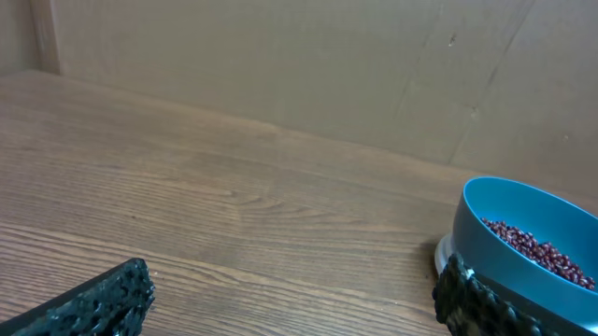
Lining my fingers up with the blue bowl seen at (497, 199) takes a sideways move of 0.242 m right.
Only counting the approach direction, the blue bowl is forward of the fingertip plane by 0.245 m.
